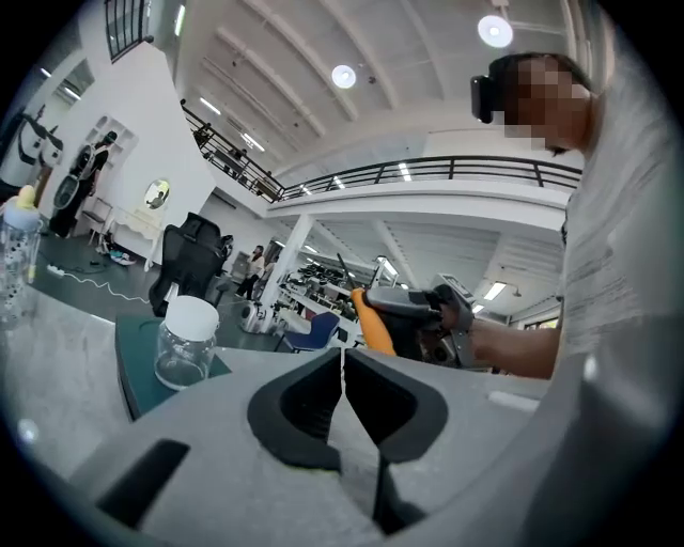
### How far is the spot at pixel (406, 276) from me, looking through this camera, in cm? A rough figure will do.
about 488 cm

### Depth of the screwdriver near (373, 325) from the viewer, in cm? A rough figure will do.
about 17 cm

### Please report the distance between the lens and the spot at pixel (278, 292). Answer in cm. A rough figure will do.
about 312 cm

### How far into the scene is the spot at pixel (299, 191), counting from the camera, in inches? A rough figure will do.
about 175 in

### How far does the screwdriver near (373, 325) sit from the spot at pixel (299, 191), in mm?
about 5028 mm

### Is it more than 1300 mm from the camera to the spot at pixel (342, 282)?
yes

